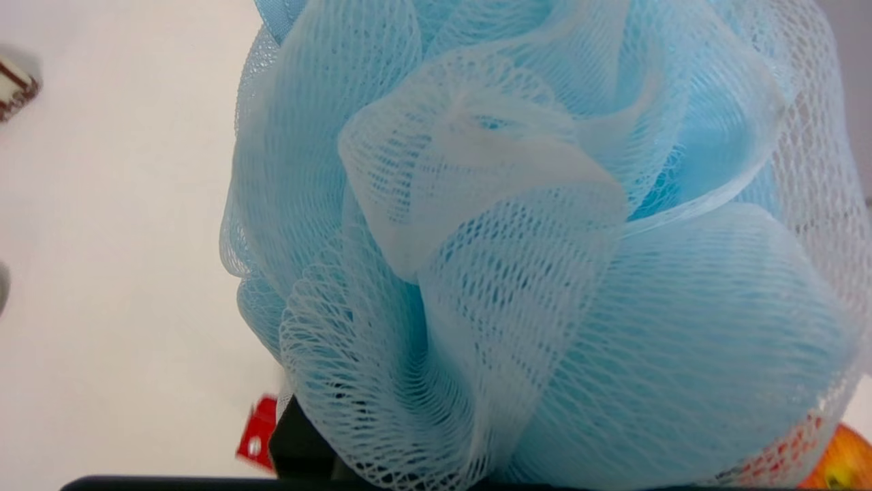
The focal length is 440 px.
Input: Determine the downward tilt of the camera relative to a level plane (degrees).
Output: 70
